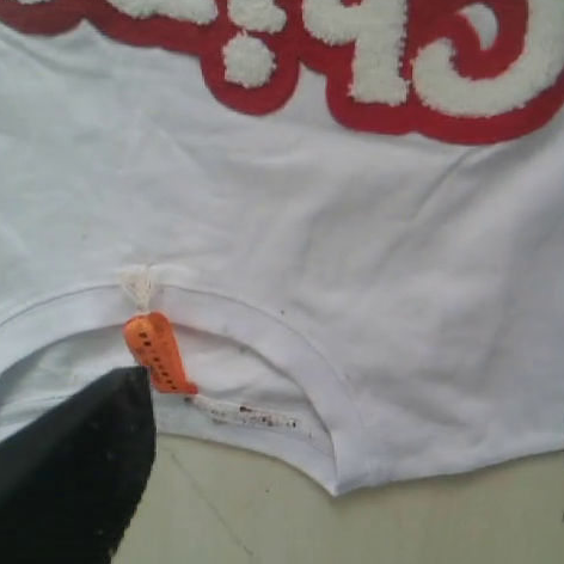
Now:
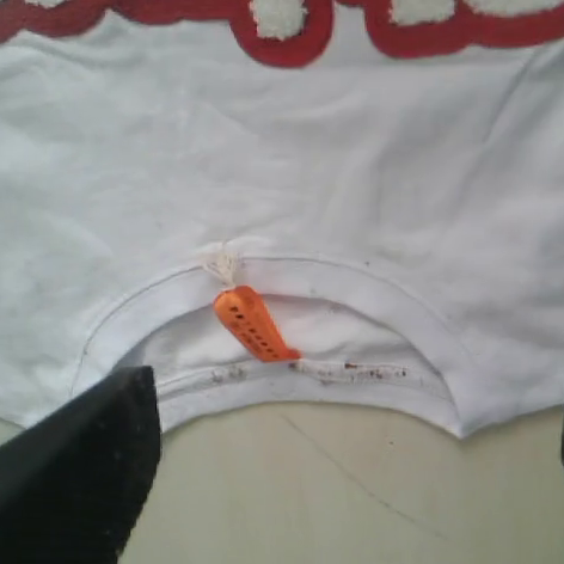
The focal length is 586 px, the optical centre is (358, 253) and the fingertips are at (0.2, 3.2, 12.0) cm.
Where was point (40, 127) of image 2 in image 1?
out of view
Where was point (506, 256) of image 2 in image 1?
[408, 328]
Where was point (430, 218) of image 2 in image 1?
[349, 280]
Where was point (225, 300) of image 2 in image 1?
[136, 324]
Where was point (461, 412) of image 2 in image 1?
[340, 471]
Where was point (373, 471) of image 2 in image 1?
[245, 516]
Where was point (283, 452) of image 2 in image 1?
[160, 485]
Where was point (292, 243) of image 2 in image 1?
[214, 279]
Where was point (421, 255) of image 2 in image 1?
[333, 313]
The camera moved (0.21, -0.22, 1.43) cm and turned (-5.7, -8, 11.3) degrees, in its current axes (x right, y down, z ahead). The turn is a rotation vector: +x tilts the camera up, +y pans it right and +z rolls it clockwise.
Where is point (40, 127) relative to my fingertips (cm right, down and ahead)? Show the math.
Same point in image 1: out of view, so can't triangulate
Depth by eye ≈ 24.5 cm
Right of the camera ≈ -13.1 cm
Down from the camera ≈ -5.2 cm
Offset = (right, down, depth) - fingertips = (-13.1, -5.2, 24.5) - (0.2, 3.2, 12.0) = (-13.3, -8.4, 12.5) cm
Is that point where the fingertips would close? no
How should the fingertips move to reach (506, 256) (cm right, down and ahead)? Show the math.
Same point in image 1: (408, 328)
Lens distortion: small
Without the rotation = (408, 328) rotated by (5.7, 8, -11.3) degrees = (499, 251)
Shift in x = 499 - 506 = -7 px, too small to triangulate
Depth by eye ≈ 24.5 cm
Right of the camera = (x - centre x) * depth / focal length = (506 - 358) * 24.5 / 586 = 6.2 cm
Down from the camera = (y - centre y) * depth / focal length = (256 - 253) * 24.5 / 586 = 0.1 cm
Offset = (right, down, depth) - fingertips = (6.2, 0.1, 24.5) - (0.2, 3.2, 12.0) = (6.0, -3.1, 12.5) cm
Is that point where the fingertips would close? no
